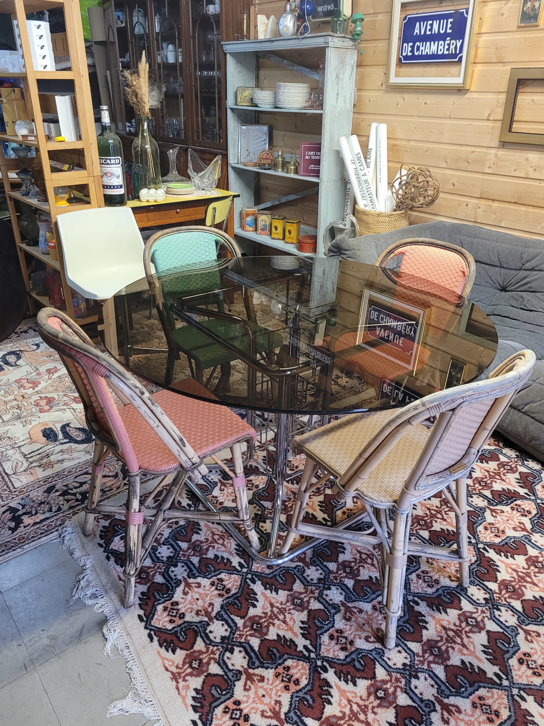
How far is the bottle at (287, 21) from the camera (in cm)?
397.1
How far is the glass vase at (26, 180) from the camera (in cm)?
329.3
